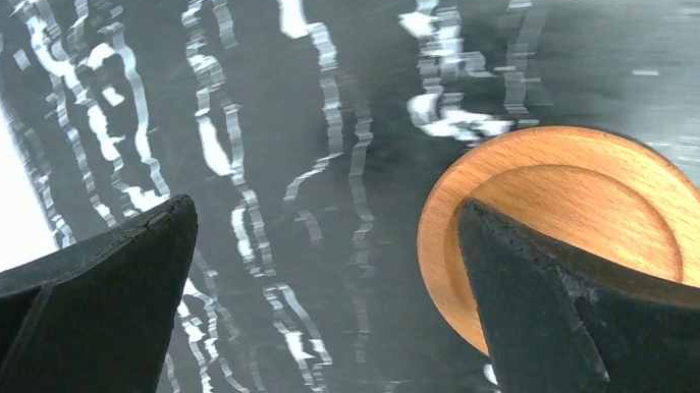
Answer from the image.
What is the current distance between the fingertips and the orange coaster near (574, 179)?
78 mm

